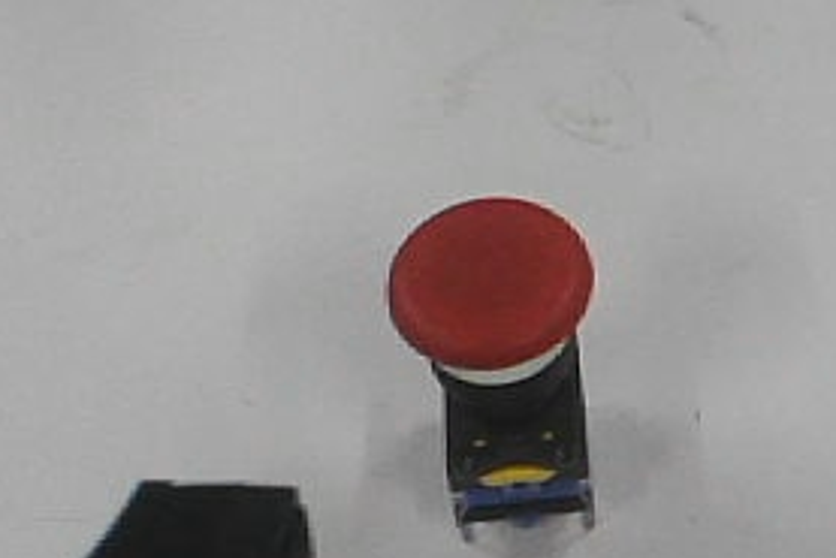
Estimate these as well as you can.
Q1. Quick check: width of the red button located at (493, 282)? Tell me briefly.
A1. The estimated width of the red button located at (493, 282) is 1.5 inches.

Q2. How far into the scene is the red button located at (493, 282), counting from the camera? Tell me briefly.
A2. In camera coordinates, the red button located at (493, 282) has a depth of 10.8 inches.

